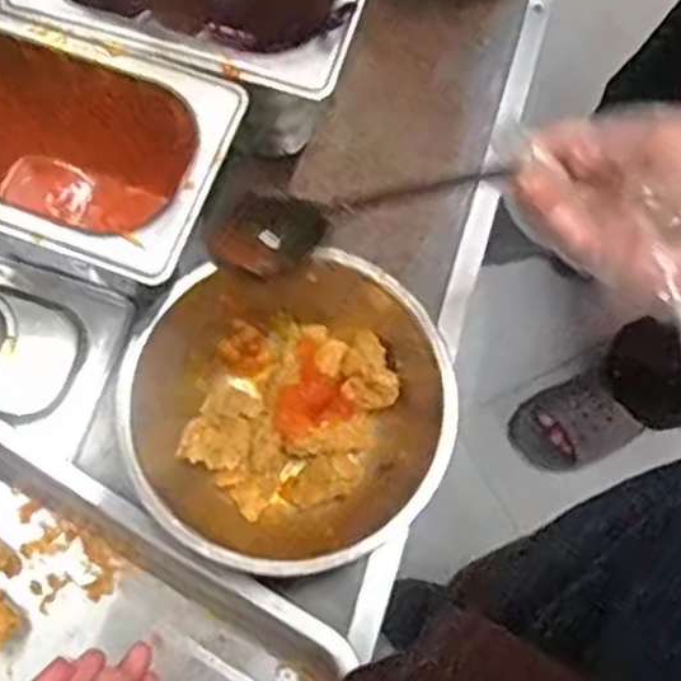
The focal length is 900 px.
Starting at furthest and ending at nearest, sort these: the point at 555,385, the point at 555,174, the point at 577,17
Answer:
the point at 577,17
the point at 555,385
the point at 555,174

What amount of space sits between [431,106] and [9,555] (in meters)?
0.382

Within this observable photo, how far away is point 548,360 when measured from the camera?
1.317 meters

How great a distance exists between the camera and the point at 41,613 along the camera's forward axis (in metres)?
0.498

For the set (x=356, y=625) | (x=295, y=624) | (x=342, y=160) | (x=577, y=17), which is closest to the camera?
(x=295, y=624)

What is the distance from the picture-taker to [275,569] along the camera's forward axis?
0.435 m

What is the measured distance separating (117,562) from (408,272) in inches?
10.00

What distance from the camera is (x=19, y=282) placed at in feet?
1.810

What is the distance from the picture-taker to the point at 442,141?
59.2cm

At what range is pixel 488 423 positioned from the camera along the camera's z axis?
4.391ft

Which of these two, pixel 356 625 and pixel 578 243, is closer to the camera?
pixel 578 243

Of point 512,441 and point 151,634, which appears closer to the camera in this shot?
point 151,634

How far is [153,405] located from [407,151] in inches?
9.23

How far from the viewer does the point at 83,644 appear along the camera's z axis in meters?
0.492

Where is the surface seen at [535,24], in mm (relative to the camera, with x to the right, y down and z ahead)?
(131, -213, 609)

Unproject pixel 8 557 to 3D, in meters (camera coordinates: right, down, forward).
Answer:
(-0.188, 0.122, 0.504)

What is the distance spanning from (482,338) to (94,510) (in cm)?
93.7

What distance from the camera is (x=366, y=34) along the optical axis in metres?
0.594

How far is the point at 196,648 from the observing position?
493 millimetres

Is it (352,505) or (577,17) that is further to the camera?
(577,17)

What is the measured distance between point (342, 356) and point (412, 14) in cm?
24.2

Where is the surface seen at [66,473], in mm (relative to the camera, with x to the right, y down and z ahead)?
(-148, 72, 482)

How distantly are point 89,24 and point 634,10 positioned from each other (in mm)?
1392
